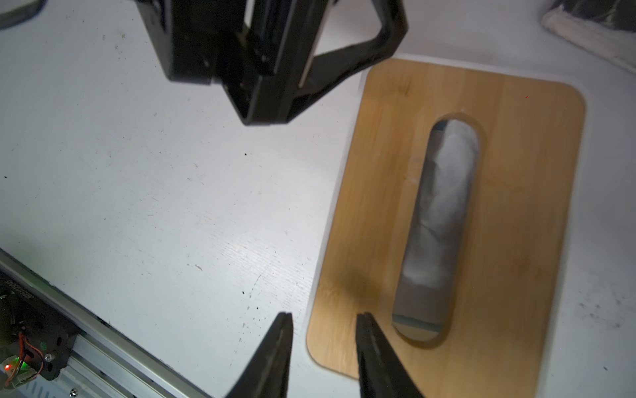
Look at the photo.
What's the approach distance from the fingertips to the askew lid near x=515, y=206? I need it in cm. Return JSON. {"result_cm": 4.1}
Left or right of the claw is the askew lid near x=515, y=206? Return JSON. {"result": "right"}
